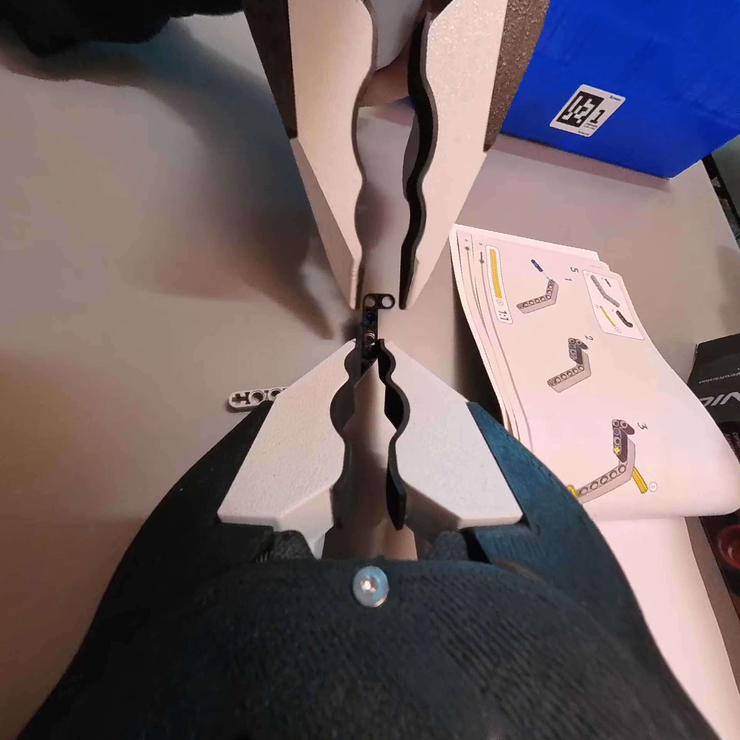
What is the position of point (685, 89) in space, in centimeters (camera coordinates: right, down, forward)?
(22.2, -19.7, 21.8)

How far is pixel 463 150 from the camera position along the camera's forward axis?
0.112 metres

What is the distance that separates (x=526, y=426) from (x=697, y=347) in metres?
0.202

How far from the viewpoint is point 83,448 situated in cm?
12.2

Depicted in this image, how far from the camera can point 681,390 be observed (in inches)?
7.12

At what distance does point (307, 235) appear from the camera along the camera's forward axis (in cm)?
17.8

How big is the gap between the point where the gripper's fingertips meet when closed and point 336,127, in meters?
0.083

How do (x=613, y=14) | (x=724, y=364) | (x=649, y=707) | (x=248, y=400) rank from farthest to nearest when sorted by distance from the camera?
(x=724, y=364)
(x=613, y=14)
(x=248, y=400)
(x=649, y=707)

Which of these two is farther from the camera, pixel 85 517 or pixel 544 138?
pixel 544 138

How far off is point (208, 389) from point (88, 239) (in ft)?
0.306

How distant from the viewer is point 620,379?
0.575ft

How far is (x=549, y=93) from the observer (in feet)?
0.731

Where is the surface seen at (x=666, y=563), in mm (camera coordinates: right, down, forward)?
(161, 105, 169)

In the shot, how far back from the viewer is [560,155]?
0.266m

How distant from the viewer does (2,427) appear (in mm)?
118

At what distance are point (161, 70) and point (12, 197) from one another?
0.385 feet

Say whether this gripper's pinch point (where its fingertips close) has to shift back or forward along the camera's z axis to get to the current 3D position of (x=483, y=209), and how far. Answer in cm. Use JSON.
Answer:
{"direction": "forward", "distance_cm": 6.9}

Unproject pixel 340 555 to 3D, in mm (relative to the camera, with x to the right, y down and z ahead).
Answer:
(-13, 79, 133)

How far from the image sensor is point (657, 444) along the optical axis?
0.503ft

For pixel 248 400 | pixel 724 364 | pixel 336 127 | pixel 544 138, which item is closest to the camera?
pixel 336 127

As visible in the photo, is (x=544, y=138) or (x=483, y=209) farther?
(x=544, y=138)

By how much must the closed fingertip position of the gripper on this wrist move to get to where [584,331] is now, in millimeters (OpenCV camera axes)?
(136, -10, 43)

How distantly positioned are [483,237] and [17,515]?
0.880 ft

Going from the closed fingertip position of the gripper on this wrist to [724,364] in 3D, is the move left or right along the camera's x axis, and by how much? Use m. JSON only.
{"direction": "right", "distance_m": 0.234}

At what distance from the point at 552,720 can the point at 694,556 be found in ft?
0.727

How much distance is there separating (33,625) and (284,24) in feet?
0.677

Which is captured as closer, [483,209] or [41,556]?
[41,556]
